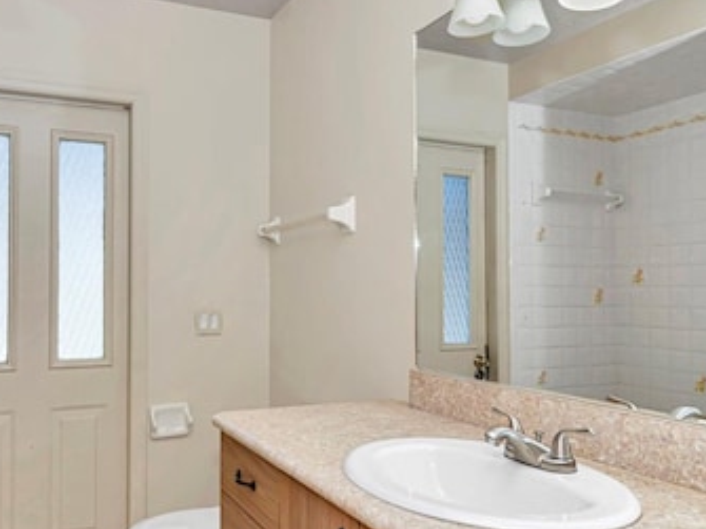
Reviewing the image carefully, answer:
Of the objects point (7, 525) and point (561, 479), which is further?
point (7, 525)

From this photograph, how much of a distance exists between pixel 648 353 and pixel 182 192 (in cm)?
183

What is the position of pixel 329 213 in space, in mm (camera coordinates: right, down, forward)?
(-89, -169, 2136)

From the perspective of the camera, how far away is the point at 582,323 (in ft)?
4.63

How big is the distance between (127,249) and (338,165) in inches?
36.2

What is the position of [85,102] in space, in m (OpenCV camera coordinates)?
(-1.07, -0.64, 2.39)

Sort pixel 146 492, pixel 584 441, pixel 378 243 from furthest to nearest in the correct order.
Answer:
pixel 146 492 → pixel 378 243 → pixel 584 441

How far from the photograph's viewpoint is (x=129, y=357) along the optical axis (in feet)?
7.83

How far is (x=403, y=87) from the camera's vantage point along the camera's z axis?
190cm

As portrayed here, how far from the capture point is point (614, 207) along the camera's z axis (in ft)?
4.39

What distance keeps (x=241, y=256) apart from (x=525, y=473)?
1721 mm

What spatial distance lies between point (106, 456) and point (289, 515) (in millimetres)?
1450

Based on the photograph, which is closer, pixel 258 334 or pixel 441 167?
pixel 441 167

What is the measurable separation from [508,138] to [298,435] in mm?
870

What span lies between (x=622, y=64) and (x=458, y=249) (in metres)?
0.57

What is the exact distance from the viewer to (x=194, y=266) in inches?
99.2

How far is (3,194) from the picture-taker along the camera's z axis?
2.23m

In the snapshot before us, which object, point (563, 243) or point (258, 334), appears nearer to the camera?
point (563, 243)

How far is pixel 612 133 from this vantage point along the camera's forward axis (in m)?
1.34

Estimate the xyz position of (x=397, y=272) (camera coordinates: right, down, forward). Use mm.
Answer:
(122, 28, 1907)

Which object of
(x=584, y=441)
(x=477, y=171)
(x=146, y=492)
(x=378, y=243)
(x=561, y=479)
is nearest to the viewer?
(x=561, y=479)

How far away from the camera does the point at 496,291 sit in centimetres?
160

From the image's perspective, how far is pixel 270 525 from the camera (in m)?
1.29
